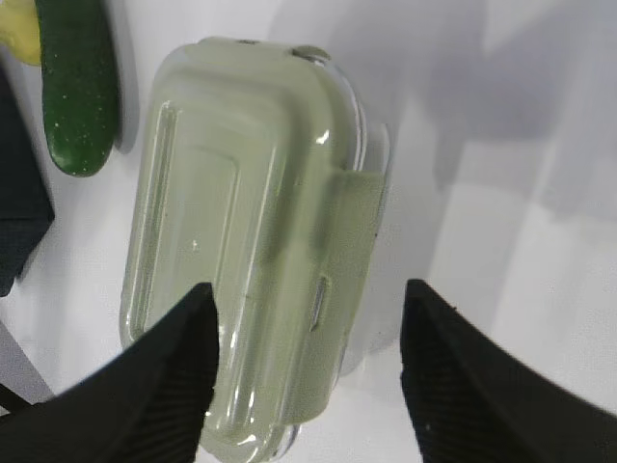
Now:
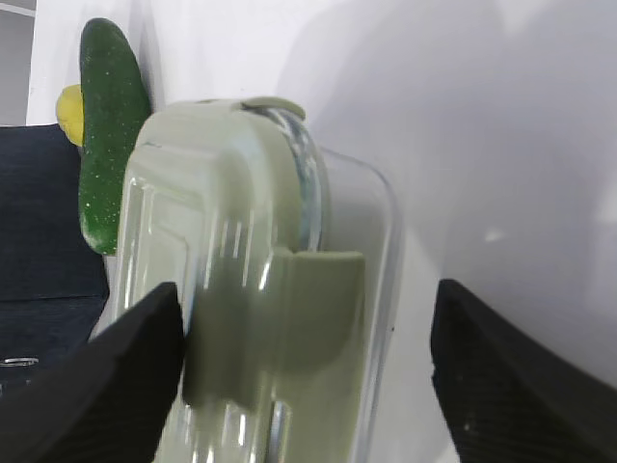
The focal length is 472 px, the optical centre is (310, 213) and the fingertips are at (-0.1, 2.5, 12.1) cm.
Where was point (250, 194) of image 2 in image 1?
[310, 125]
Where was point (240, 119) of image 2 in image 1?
[298, 64]
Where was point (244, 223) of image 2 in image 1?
[303, 146]
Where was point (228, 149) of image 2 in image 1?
[287, 87]
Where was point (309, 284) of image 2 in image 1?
[351, 193]
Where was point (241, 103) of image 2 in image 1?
[292, 49]
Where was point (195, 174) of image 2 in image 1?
[250, 105]
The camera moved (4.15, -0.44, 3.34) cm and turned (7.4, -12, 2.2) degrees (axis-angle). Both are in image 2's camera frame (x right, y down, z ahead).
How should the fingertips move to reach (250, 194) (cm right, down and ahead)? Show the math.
Match in image 1: (310, 125)
Lens distortion: small
Corrected for the turn = (310, 125) rotated by (-7.4, 12, -2.2) degrees = (407, 184)
Parallax in x = 407 − 250 = 157 px
Pixels from centre = 407 − 310 = 97 px
Depth = (focal length × move right − pixels from centre × move ahead) / parallax = (472 × 4.15 − 97 × 3.34) / 157 = (1958.8 − 323.98) / 157 = 1634.82 / 157 = 10.4 cm
Right of the camera = (x − centre x) × depth / focal length = (250 − 310) × 10.4 / 472 = -1.3 cm
Down from the camera = (y − centre y) × depth / focal length = (194 − 213) × 10.4 / 472 = -0.4 cm
From the fingertips = (right, down, depth) − fingertips = (-1.3, -0.4, 10.4) − (-0.1, 2.5, 12.1) = (-1.2, -2.9, -1.7) cm
Would closing now pinch that exact spot? no
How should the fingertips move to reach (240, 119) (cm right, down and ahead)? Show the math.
Match in image 1: (298, 64)
Lens distortion: small
Corrected for the turn = (298, 64) rotated by (-7.4, 12, -2.2) degrees = (392, 126)
Parallax in x = 392 − 240 = 152 px
Pixels from centre = 392 − 310 = 82 px
Depth = (focal length × move right − pixels from centre × move ahead) / parallax = (472 × 4.15 − 82 × 3.34) / 152 = (1958.8 − 273.88) / 152 = 1684.92 / 152 = 11.1 cm
Right of the camera = (x − centre x) × depth / focal length = (240 − 310) × 11.1 / 472 = -1.6 cm
Down from the camera = (y − centre y) × depth / focal length = (119 − 213) × 11.1 / 472 = -2.2 cm
From the fingertips = (right, down, depth) − fingertips = (-1.6, -2.2, 11.1) − (-0.1, 2.5, 12.1) = (-1.5, -4.7, -1.0) cm
Would closing now pinch that exact spot? no
